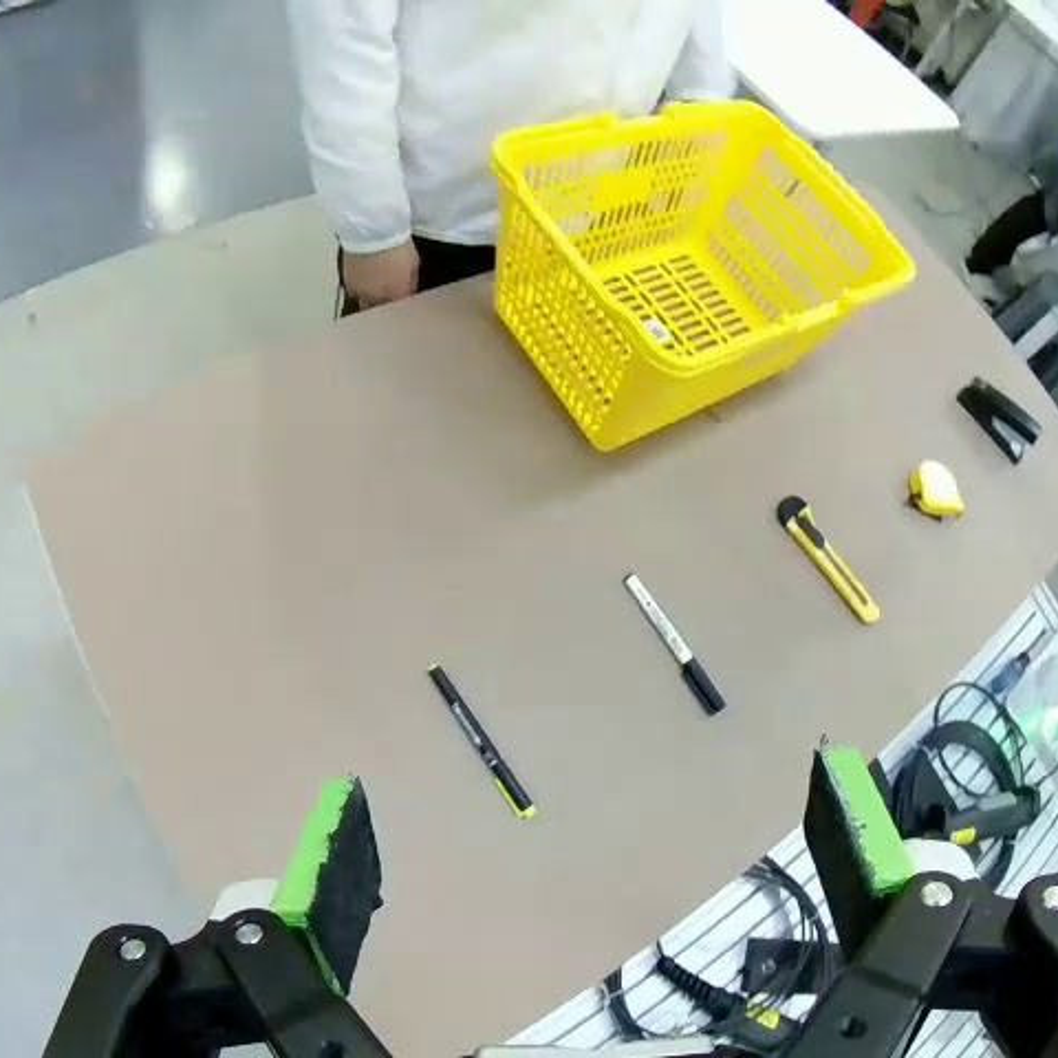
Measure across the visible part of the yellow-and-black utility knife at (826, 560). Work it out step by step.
Actual size ≈ 14.3 cm
Edge pixels: (785, 501), (870, 623)
Size in the image = √((870 - 785)² + (623 - 501)²) = 149 px
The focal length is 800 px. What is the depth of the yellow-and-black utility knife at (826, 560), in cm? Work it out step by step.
Depth = focal length × actual size / size in the image = 800 × 14.3 / 149 = 76.8 cm
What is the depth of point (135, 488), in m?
0.60
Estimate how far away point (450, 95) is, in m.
0.70
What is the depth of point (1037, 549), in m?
0.84
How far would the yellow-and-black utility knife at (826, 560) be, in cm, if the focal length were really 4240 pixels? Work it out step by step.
Depth = focal length × actual size / size in the image = 4240 × 14.3 / 149 = 406.9 cm
